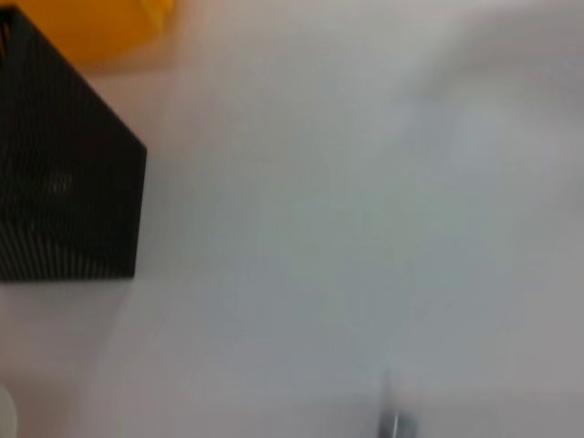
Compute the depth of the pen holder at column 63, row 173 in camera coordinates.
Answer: About 23.5 cm
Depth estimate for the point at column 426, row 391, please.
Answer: About 23.8 cm
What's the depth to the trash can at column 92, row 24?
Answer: About 32.1 cm
